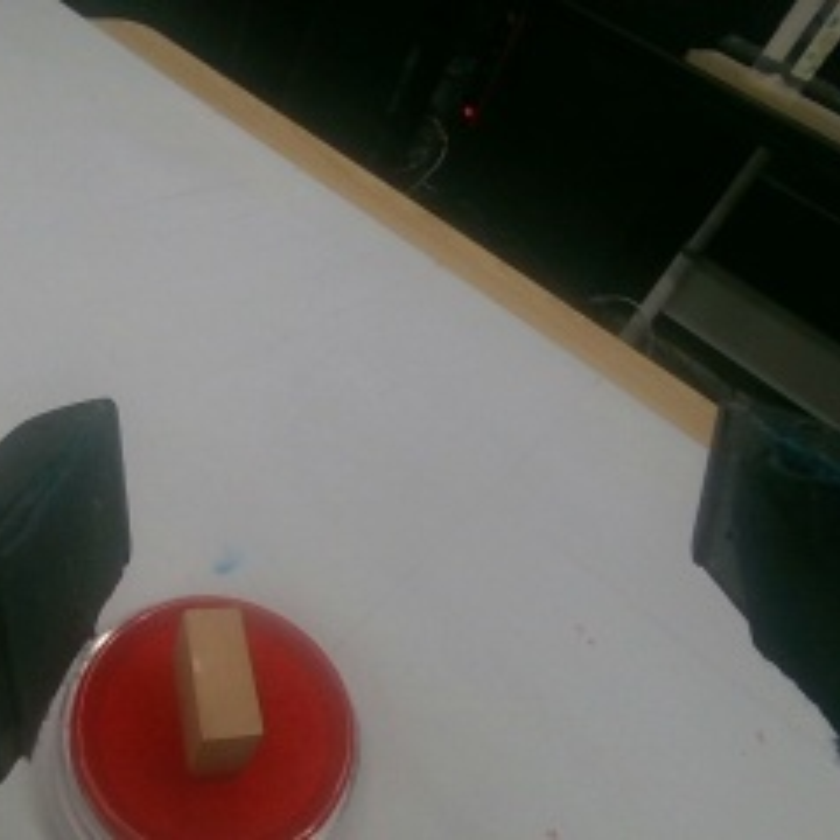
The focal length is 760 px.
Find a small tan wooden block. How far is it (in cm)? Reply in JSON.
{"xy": [215, 687], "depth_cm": 18.2}
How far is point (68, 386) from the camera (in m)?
0.292
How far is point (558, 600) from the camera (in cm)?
29.7
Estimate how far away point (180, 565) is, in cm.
25.1
